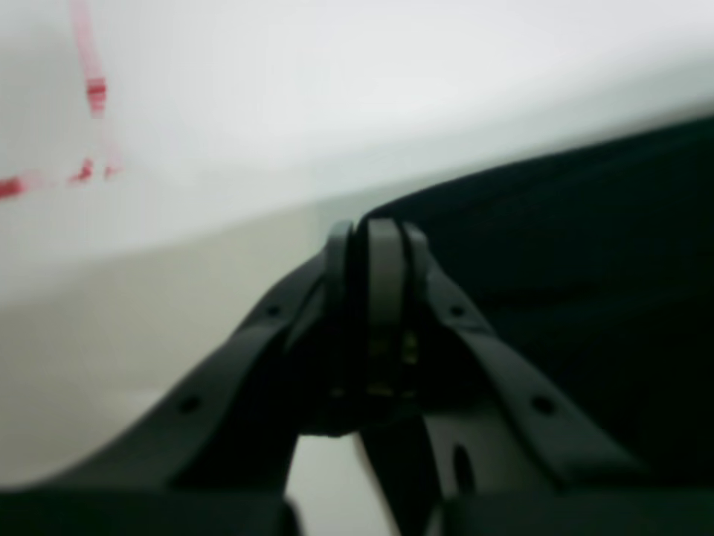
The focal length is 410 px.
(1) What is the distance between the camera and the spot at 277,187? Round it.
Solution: 18 cm.
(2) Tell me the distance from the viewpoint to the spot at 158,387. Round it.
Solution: 19 cm.
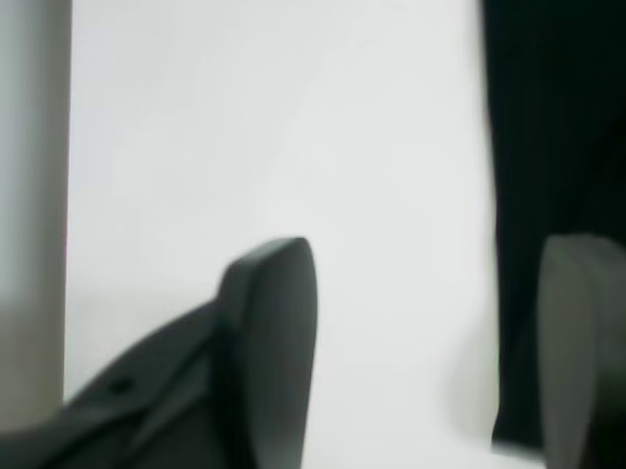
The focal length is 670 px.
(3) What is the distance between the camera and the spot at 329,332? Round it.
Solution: 28 cm.
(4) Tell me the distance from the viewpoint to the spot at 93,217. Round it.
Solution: 38 cm.
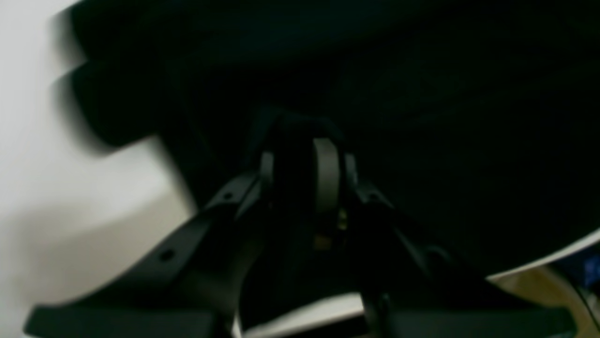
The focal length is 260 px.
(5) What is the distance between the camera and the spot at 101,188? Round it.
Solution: 15 cm.
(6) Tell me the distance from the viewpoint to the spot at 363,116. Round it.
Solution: 14 cm.
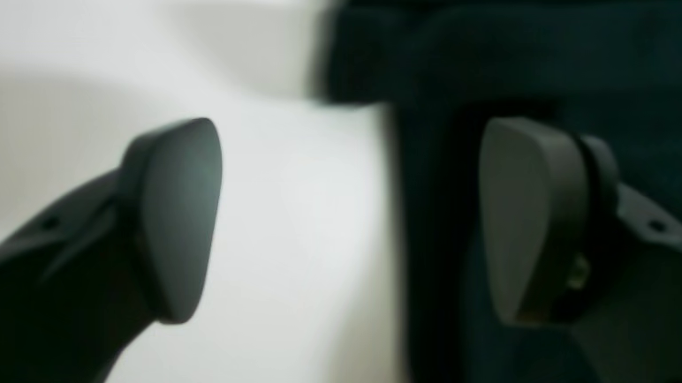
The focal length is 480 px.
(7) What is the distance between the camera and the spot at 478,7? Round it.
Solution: 17 cm.
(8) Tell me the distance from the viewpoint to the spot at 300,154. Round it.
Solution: 16 cm.
